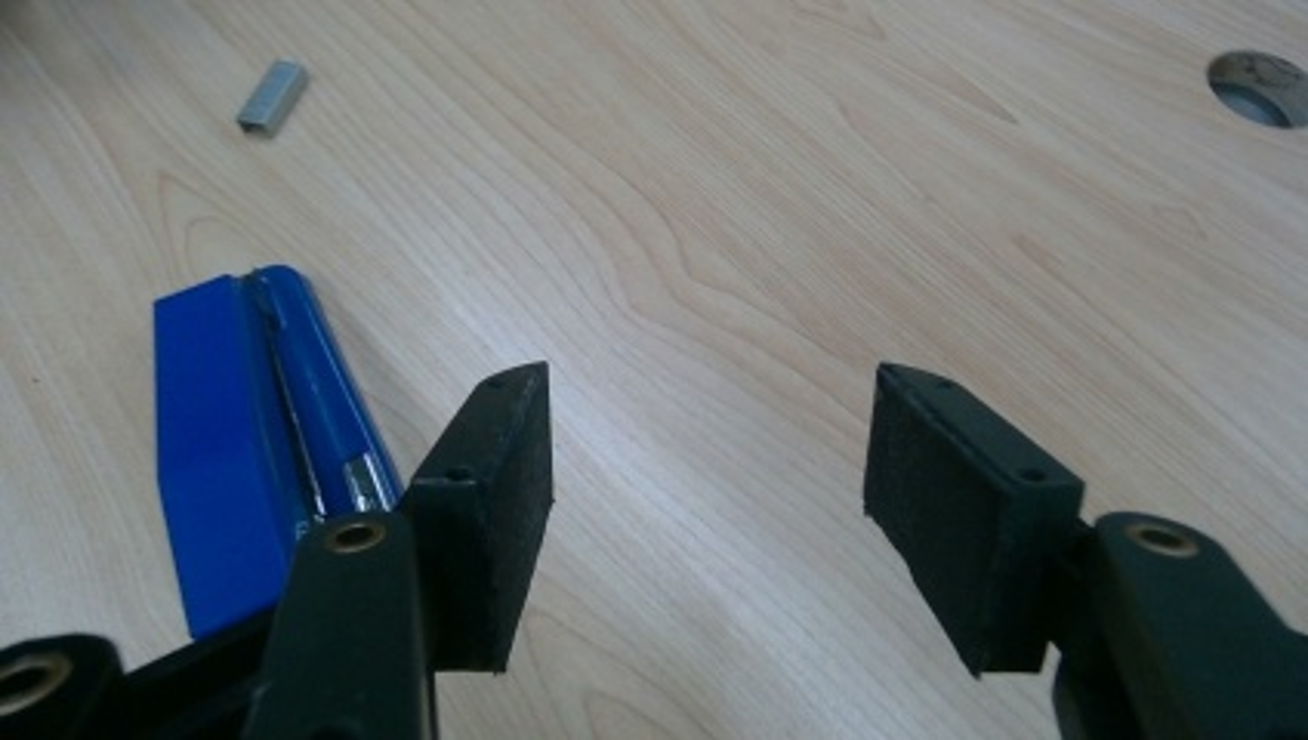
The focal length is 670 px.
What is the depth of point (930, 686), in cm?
18.4
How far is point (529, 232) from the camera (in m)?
0.25
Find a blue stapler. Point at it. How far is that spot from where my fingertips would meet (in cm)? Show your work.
Where the fingertips would meet: at (705, 408), depth ≈ 11.2 cm
Blue stapler: at (276, 460), depth ≈ 16.1 cm
Forward = object depth − fingertip depth = 16.1 − 11.2 = 4.9 cm
Right of the fingertips ≈ -10.0 cm
Down from the fingertips ≈ 1.6 cm
Total distance = √(forward² + right² + down²) = √(4.9² + (-10.0)² + 1.6²) = 11.3 cm
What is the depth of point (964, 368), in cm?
23.0
